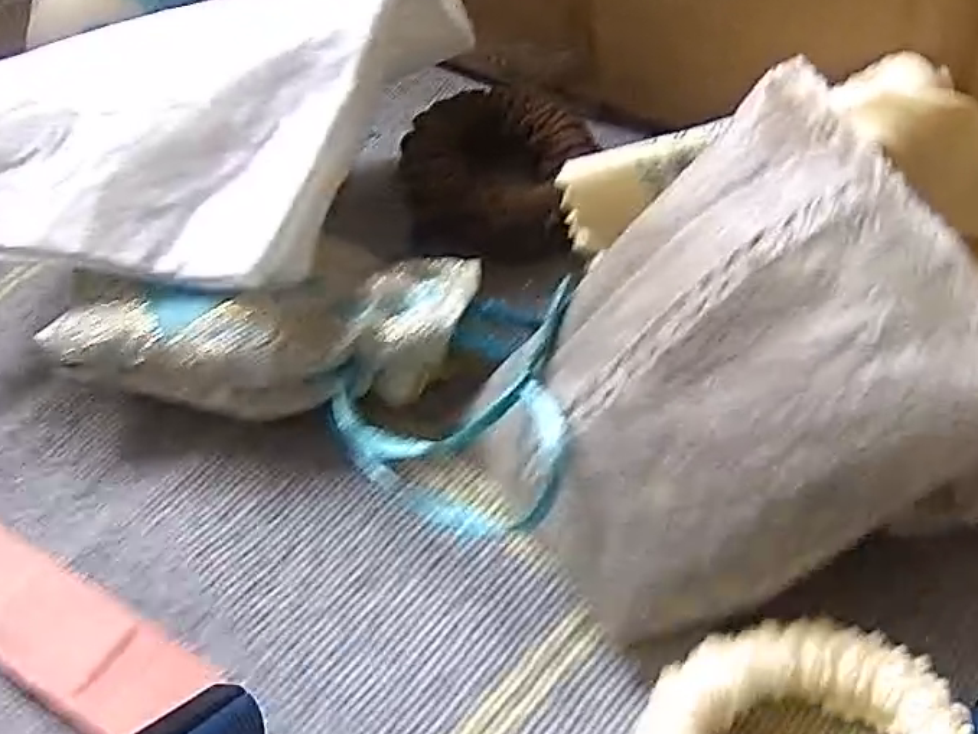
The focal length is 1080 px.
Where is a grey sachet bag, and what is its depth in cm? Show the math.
Location: (789, 367)
Edges: (571, 584), (949, 228)
Size in the image = √((949 − 571)² + (584 − 228)²) = 519 px
Physical size ≈ 7.5 cm
Distance from the camera = focal length × physical size ÷ size in the image = 1080 × 7.5 ÷ 519 = 15.6 cm
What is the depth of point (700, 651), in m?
0.152
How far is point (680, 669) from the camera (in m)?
0.151
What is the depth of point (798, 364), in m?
0.142
